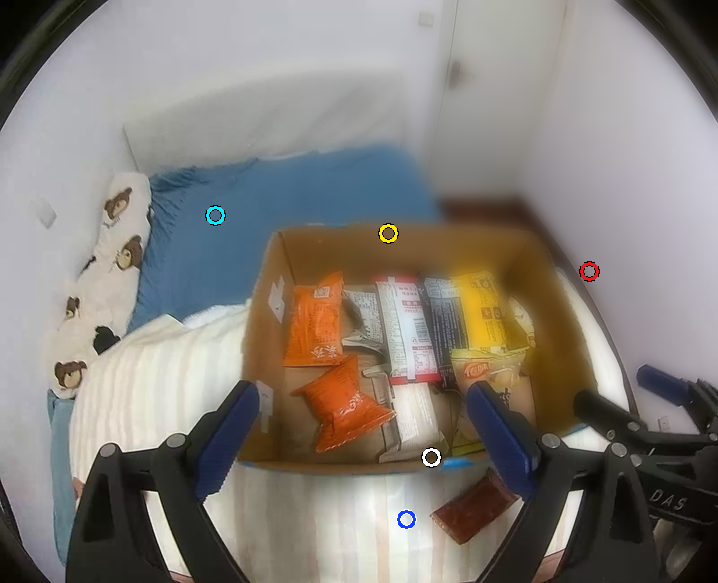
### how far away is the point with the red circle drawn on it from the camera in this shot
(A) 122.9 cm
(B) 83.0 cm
A

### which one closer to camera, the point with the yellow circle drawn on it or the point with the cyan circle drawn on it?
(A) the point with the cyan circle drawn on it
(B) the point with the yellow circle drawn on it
B

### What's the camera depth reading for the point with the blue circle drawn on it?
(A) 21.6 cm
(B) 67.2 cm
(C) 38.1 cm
A

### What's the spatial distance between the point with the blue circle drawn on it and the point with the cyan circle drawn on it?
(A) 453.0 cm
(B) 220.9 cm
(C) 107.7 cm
C

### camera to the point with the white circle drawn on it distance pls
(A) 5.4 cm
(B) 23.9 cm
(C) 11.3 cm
B

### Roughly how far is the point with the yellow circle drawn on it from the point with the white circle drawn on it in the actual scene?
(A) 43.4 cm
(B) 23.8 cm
B

